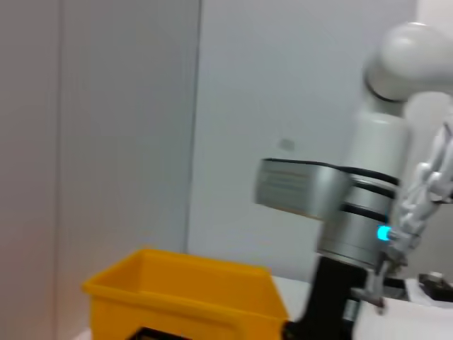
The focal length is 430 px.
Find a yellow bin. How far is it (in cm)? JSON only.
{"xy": [222, 302], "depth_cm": 57.1}
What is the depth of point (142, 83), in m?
0.68
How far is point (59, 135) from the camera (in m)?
0.51
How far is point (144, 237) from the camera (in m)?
0.74
